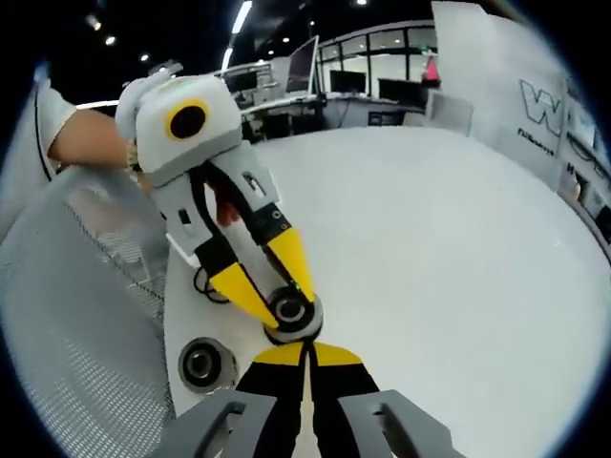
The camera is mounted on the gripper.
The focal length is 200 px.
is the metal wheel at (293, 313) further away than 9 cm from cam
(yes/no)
Yes
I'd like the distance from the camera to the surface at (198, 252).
~11.4 cm
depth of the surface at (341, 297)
~15.2 cm
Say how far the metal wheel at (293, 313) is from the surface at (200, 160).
~12.0 cm
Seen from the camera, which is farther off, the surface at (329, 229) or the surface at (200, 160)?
The surface at (329, 229)
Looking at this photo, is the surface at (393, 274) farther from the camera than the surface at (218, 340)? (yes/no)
Yes
